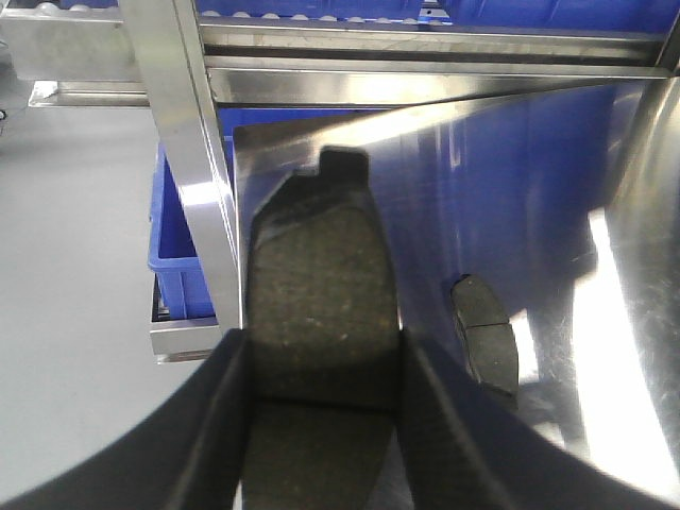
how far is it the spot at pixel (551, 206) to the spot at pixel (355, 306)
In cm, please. About 42.5 cm, straight-line.
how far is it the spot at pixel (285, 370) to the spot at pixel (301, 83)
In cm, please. About 50.1 cm, straight-line.
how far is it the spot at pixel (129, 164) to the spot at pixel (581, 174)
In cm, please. About 162.4 cm, straight-line.
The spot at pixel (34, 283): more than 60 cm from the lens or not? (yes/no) yes
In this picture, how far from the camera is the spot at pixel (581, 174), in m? It's 0.512 m away.
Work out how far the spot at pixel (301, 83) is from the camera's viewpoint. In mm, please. 572 mm or so.
